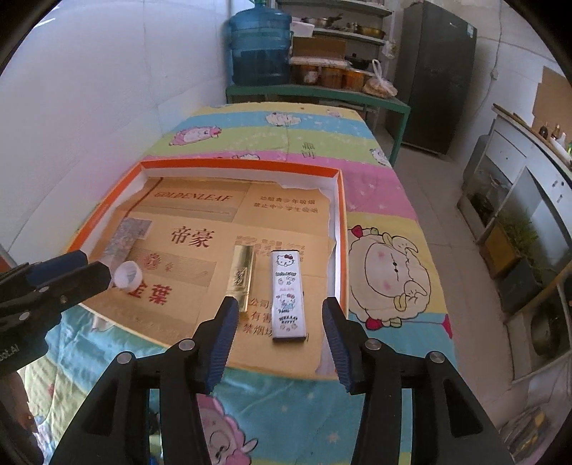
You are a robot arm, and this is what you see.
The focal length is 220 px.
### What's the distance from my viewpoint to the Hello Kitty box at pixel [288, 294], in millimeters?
The Hello Kitty box at pixel [288, 294] sits about 169 millimeters away.

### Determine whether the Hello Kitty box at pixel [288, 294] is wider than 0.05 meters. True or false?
False

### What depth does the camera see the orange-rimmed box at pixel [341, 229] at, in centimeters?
It's 20.0 centimeters away.

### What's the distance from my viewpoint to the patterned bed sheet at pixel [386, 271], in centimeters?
Roughly 20.0 centimeters.

